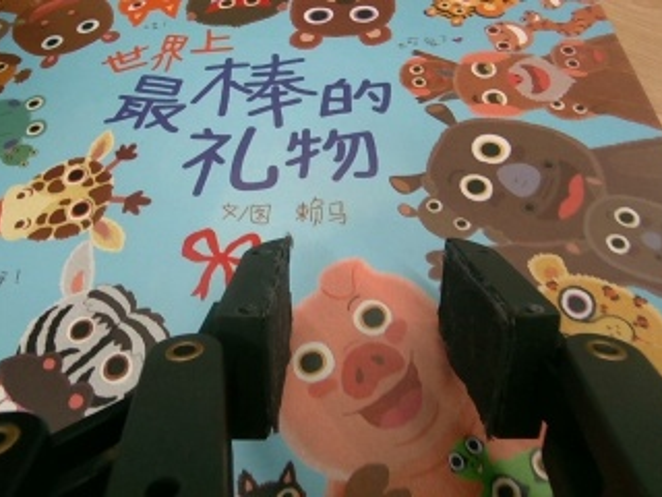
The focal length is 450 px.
depth reading for the spot at pixel (222,328) ... 7 centimetres.
depth reading for the spot at pixel (162,363) ... 6 centimetres.
depth reading for the spot at pixel (32,305) ... 12 centimetres.
depth reading for the spot at pixel (149,371) ... 6 centimetres.
depth reading for the spot at pixel (569,150) ... 14 centimetres.
depth reading for the spot at pixel (642,52) ... 18 centimetres.
the spot at pixel (497,179) camera range ... 13 centimetres.
